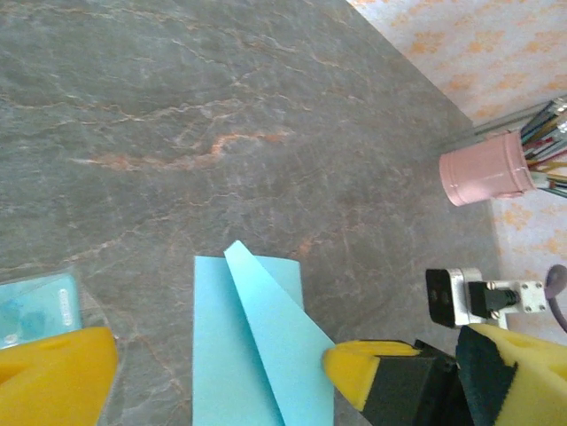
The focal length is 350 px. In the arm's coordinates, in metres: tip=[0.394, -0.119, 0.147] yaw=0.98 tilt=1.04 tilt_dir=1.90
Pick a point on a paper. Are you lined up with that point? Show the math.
Paper: at (241, 370)
Spot straight below the gripper: (106, 335)
Offset right in the picture ≈ 0.089 m
Offset up in the picture ≈ -0.025 m
Picture right, in the arm's axes = (cos(yaw), sin(yaw)) = (cos(0.98), sin(0.98)) = (0.557, 0.830)
Picture up, in the arm's axes = (-sin(yaw), cos(yaw)) = (-0.830, 0.557)
Move = offset right · picture right + offset up · picture up = 0.089 · (0.557, 0.830) + (-0.025) · (-0.830, 0.557) = (0.070, 0.060) m
New position = tip + move = (0.394, -0.119) + (0.070, 0.060) = (0.464, -0.059) m
Length of the move = √(0.070² + 0.060²) = 0.092 m
Lined up (within 0.02 m)? 0.092 ≥ 0.02, so no
